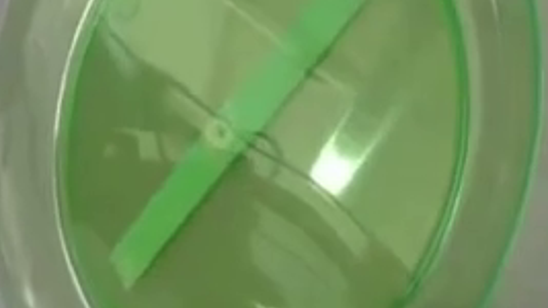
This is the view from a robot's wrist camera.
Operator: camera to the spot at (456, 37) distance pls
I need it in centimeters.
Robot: About 14.0 cm.
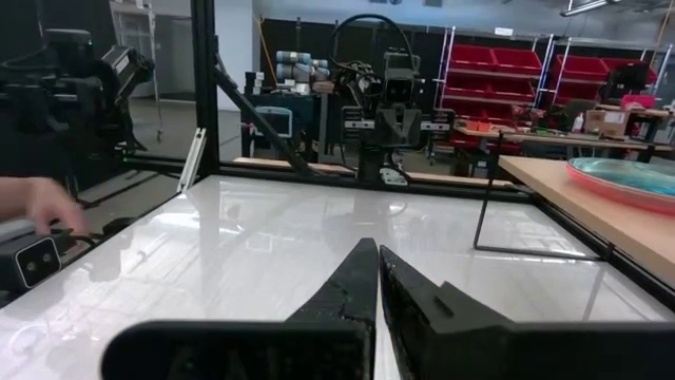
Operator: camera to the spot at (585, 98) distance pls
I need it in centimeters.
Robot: About 365.9 cm.
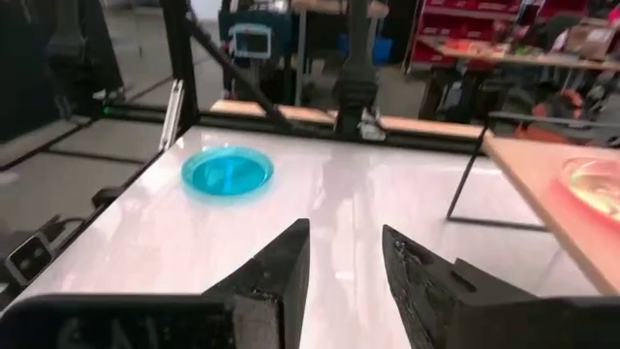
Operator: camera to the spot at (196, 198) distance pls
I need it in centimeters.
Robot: About 49.1 cm.
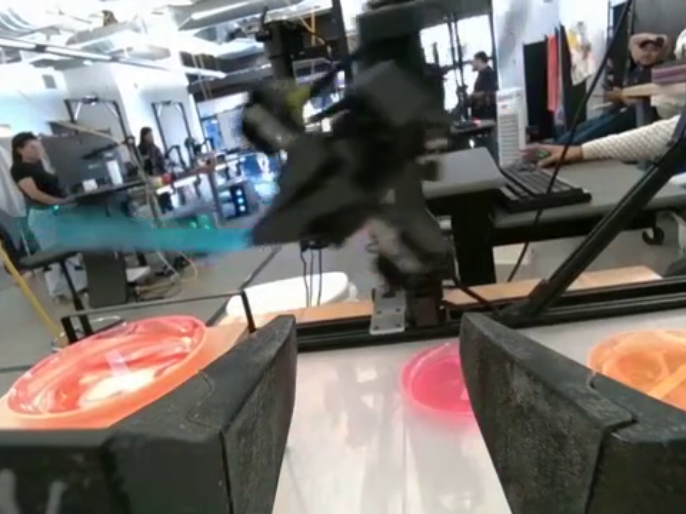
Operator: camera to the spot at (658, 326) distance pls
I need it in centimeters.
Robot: About 58.1 cm.
